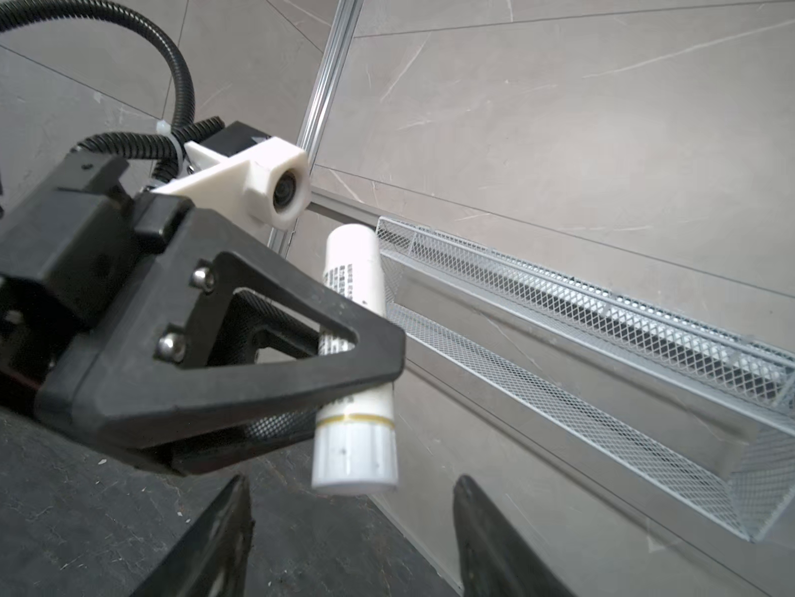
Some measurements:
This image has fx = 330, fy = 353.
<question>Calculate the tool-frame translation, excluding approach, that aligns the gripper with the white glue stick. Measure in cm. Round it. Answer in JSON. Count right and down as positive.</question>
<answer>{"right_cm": 0, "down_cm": -1}</answer>
